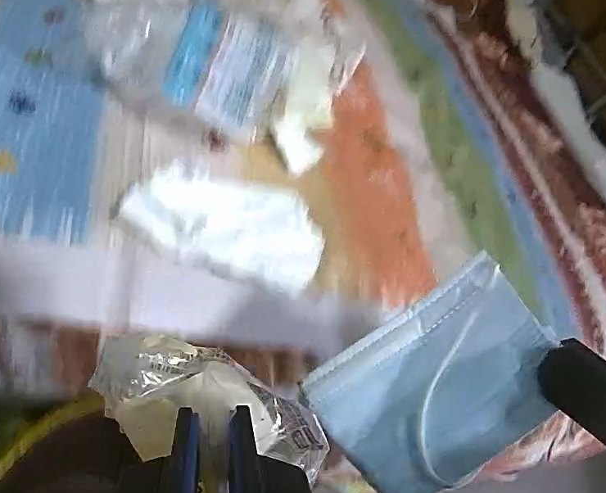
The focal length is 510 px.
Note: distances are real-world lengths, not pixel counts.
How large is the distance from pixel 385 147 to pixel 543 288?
27.0cm

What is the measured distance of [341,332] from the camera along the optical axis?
34.9 centimetres

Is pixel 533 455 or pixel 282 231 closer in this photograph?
pixel 282 231

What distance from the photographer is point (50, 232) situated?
259 millimetres

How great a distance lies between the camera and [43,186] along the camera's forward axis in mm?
271

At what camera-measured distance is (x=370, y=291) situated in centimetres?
38.2

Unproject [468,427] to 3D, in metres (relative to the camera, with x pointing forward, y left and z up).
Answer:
(0.153, -0.057, -0.057)

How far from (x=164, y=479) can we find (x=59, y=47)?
1.207ft

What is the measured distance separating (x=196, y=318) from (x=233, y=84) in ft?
0.534

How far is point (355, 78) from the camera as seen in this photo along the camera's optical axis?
588mm

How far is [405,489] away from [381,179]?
0.368 m

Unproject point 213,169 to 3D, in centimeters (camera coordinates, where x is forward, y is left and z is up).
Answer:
(35.6, 6.3, 5.6)

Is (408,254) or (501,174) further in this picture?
(501,174)

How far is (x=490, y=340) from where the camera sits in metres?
0.154

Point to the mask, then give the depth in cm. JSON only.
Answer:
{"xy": [442, 386], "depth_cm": 15.5}

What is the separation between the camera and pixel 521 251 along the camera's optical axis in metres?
0.600

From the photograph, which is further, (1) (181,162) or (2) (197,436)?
(1) (181,162)

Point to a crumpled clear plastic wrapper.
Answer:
(188, 390)

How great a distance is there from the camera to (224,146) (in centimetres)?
37.7
